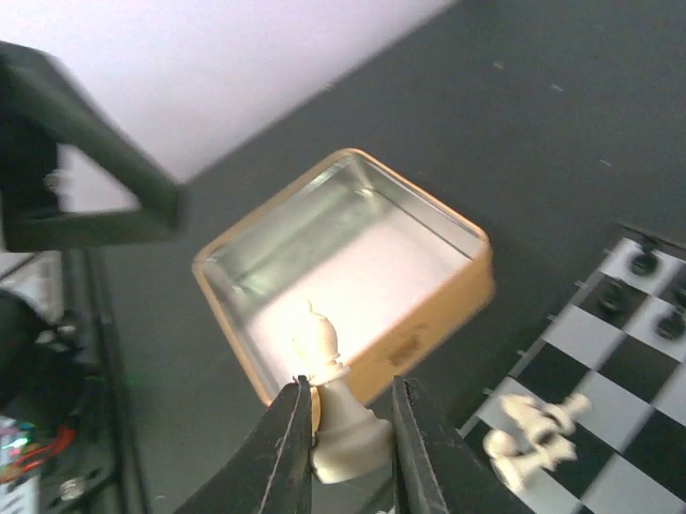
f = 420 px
Q1. how far is pixel 311,27 from pixel 442,404 in real life
I need it in cm.
A1. I get 56.9 centimeters.

Q2. please estimate depth for pixel 471,206
I need it in cm.
A2. It's 37.1 centimeters away.

Q3. Please determine how far apart pixel 599,210 and pixel 254,494 are. I need it in cm.
A3. approx 35.1 centimeters

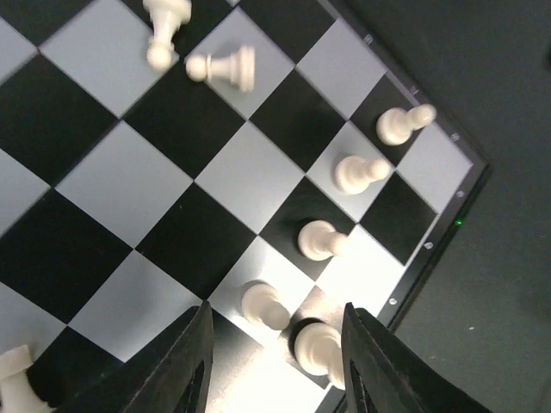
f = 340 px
Q4. how far is pixel 260,296 from pixel 251,359 in real life
I need it in cm.
A4. I get 2.6 centimeters.

Q5. please estimate depth for pixel 406,186
I need it in cm.
A5. It's 15.4 centimeters away.

Q6. Please determine how far apart pixel 75,349 and pixel 327,24 are. I need it in cm.
A6. approx 15.7 centimeters

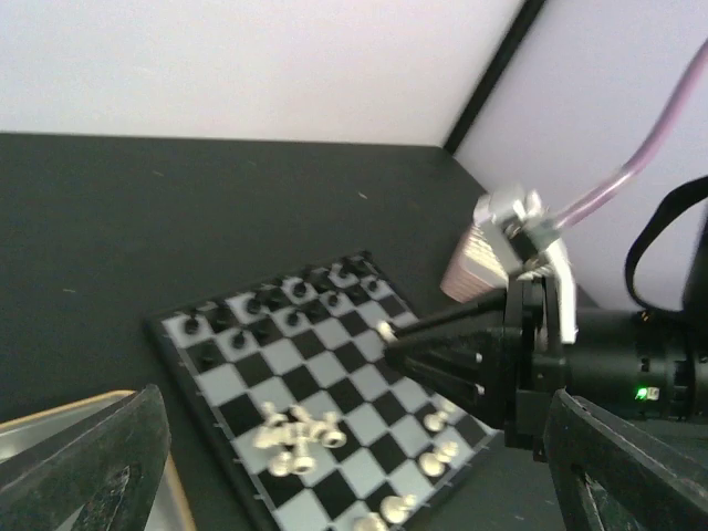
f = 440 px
Q7. how far is pixel 48,155 from pixel 495,160 in real life
I need it in cm.
A7. I get 77.4 centimeters.

Q8. please estimate depth for pixel 124,408
I need it in cm.
A8. It's 8.0 centimeters away.

Q9. Please determine how far apart pixel 124,408 and pixel 53,212 are. I need it in cm.
A9. approx 47.3 centimeters

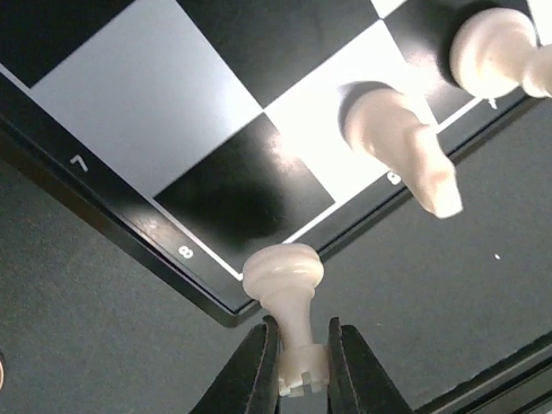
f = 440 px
Q10. how far is pixel 36,221 from pixel 215,1 in real life
I need it in cm.
A10. I get 7.1 centimeters.

Q11. please estimate depth for pixel 338,337
I need it in cm.
A11. It's 8.1 centimeters away.

Q12. Please determine how far apart pixel 133,76 and pixel 338,337 are. I need it in cm.
A12. approx 6.3 centimeters

